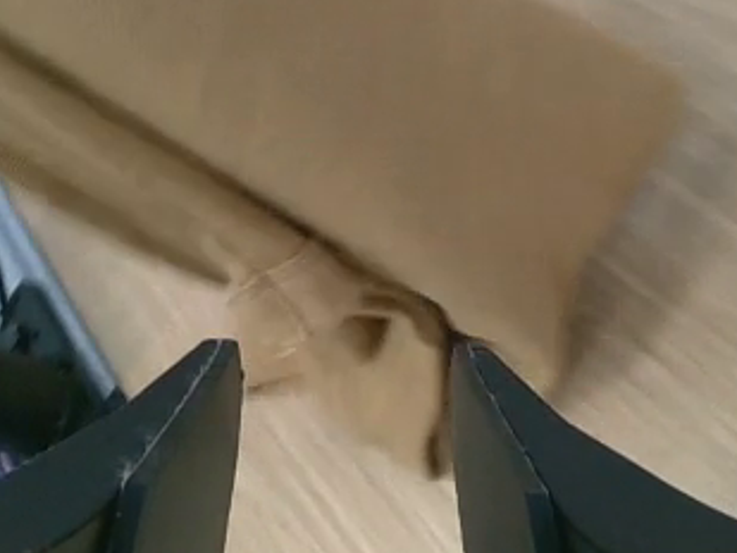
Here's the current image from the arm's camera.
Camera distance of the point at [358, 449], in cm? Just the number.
44.5
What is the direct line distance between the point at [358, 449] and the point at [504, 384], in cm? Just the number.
33.1
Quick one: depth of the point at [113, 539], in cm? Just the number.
7.6
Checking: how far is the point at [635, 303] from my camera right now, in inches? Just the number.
14.9
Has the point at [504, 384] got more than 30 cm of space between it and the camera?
No
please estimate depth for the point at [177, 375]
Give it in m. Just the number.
0.123
